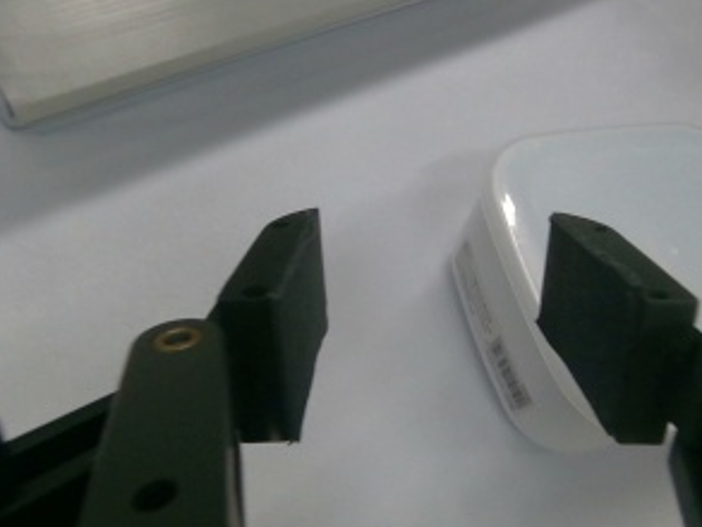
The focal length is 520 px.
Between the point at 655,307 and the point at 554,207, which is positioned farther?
the point at 554,207

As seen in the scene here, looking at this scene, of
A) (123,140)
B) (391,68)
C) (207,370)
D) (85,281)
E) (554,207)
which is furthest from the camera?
(391,68)

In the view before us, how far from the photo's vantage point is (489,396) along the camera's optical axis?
207mm

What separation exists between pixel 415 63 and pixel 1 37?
196 mm

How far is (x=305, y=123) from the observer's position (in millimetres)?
261

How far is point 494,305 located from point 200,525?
153mm

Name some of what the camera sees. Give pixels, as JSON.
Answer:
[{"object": "tub", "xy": [660, 255]}]

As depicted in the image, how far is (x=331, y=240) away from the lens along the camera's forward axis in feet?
0.760

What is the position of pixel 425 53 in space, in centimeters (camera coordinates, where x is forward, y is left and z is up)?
(29.8, -4.3, 12.1)

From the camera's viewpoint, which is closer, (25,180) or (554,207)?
(554,207)

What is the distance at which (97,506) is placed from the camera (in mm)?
52

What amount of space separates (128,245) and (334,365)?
0.314 ft

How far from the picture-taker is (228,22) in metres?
0.265

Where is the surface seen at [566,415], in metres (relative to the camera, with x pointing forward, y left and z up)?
(0.163, -0.070, -0.050)

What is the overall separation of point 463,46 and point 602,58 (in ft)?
0.318

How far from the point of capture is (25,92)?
0.229 m

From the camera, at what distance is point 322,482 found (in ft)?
0.605

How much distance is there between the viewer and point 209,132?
0.820 ft
